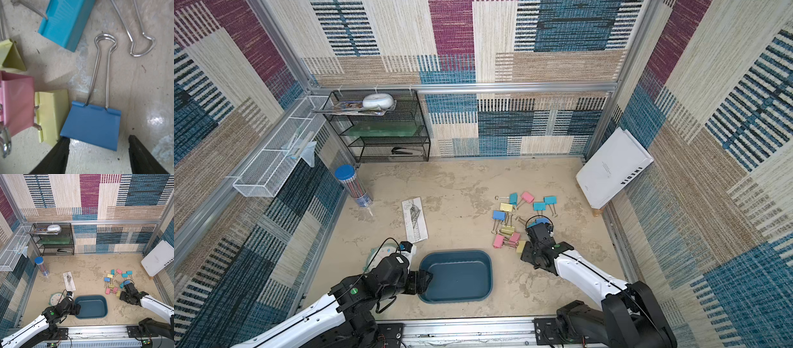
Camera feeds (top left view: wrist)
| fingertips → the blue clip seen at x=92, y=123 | 2 cm |
